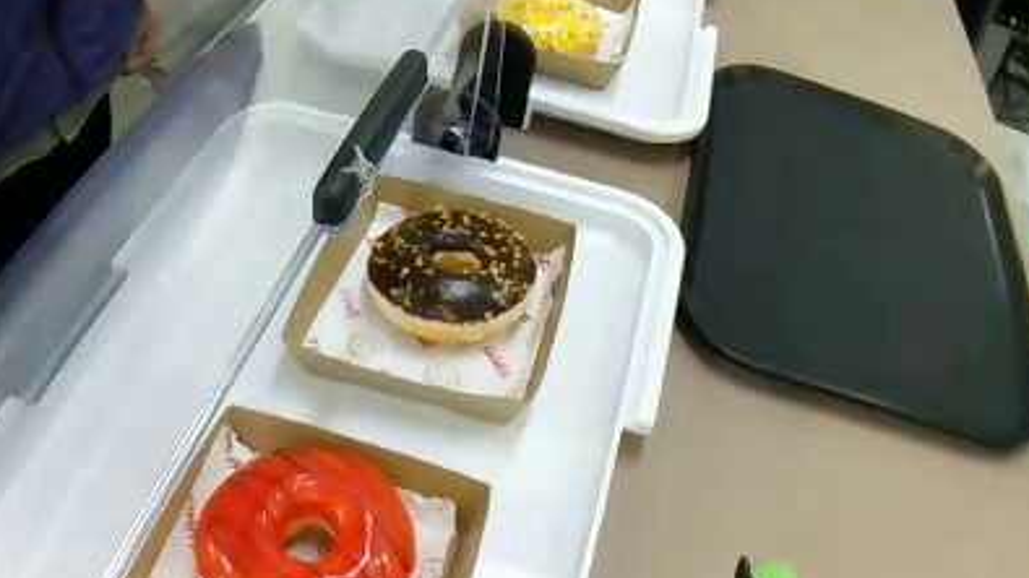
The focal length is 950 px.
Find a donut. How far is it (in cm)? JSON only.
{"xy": [329, 498], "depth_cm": 40.1}
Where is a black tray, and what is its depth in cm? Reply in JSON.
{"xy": [855, 274], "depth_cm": 58.8}
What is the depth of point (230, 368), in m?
0.493
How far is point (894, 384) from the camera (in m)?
0.525
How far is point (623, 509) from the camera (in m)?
0.457
